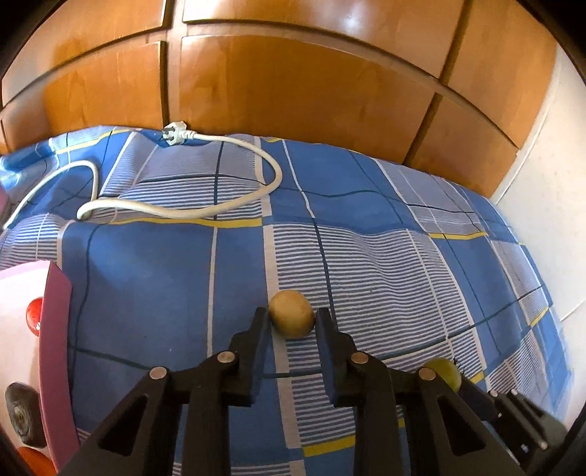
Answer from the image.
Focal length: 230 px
Along the camera's viewing axis, the bedspread at [366, 256] is 16.9cm out.
Between pixel [329, 91] and the potato at [292, 313], the one that lies farther from the camera is pixel [329, 91].
Compared with pixel [207, 408], pixel [144, 108] is farther from the lens by 14.8cm.
The distance between the lens and pixel [154, 286] is 11.9cm.
Straight-line distance, the potato at [292, 313] to the bedspread at [366, 256]: 8.7cm.
Of the pair pixel [198, 119] and pixel [240, 302], the one farther out is pixel [198, 119].
